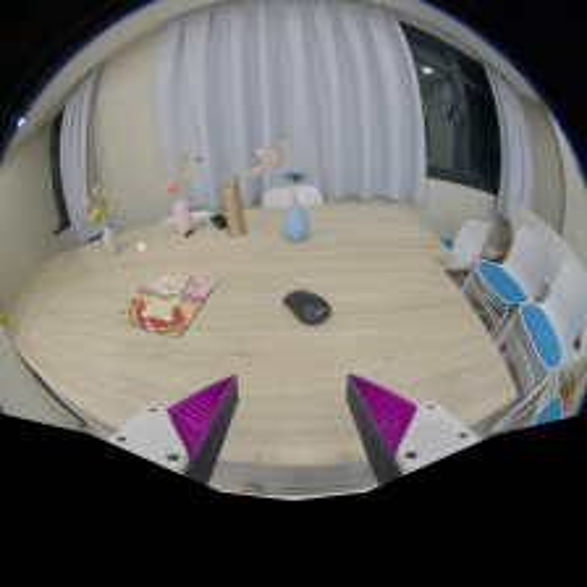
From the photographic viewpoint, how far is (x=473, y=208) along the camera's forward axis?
4.596 ft

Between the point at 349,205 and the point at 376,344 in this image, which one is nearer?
the point at 376,344

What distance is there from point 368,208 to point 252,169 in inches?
28.70

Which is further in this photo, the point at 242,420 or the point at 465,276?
the point at 465,276

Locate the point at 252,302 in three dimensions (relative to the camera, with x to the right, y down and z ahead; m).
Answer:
(-0.090, 0.022, 0.498)

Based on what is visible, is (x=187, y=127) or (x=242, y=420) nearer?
(x=242, y=420)

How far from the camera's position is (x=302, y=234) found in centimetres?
69.2

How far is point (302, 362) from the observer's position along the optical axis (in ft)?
1.216

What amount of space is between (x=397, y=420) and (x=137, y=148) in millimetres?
1854

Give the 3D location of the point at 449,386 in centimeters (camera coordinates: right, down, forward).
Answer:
(26.5, 16.0, 29.9)

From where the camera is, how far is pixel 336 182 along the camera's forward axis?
1.247 meters

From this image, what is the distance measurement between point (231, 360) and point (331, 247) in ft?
1.495

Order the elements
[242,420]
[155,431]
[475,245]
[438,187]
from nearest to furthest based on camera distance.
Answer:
[155,431] < [242,420] < [475,245] < [438,187]

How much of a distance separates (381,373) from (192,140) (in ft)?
5.024

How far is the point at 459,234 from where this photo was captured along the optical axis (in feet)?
3.329

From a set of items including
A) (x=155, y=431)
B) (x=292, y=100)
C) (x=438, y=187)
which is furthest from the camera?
(x=438, y=187)

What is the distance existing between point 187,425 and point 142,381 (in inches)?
13.65

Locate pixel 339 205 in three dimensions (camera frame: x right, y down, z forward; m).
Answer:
(0.212, -0.406, 1.006)

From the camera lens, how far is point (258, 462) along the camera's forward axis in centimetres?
23.9

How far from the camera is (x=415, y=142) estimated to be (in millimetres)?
1095

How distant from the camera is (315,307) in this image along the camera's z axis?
431 mm

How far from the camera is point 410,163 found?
1.218m

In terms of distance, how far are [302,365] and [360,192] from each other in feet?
4.157
